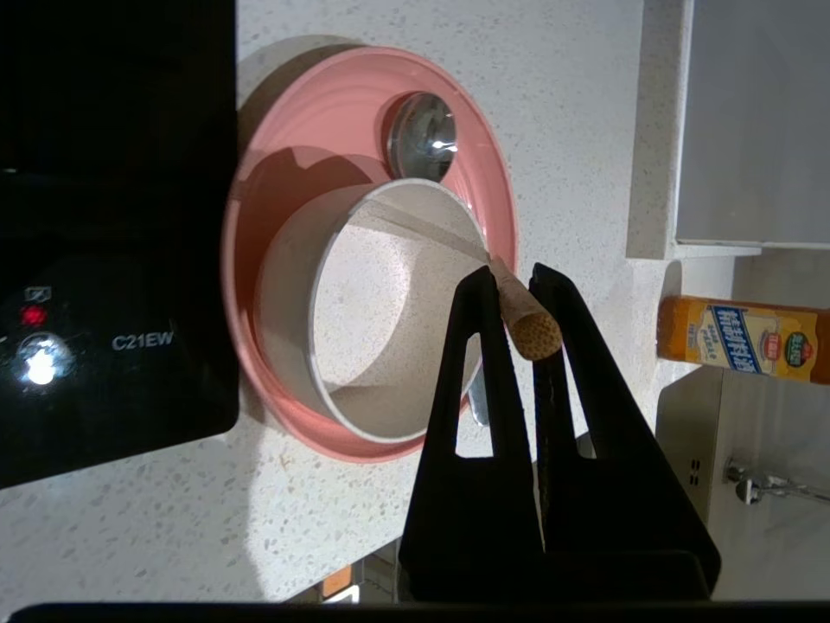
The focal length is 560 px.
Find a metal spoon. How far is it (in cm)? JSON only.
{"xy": [421, 137], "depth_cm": 28.5}
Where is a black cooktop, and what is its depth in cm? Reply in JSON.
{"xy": [60, 216], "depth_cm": 18.3}
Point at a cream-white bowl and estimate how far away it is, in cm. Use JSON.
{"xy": [372, 303], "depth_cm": 29.3}
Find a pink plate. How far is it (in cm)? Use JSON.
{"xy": [312, 130], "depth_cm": 25.3}
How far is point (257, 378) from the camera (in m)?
0.218
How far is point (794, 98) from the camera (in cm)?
46.9
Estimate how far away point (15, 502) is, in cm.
18.8
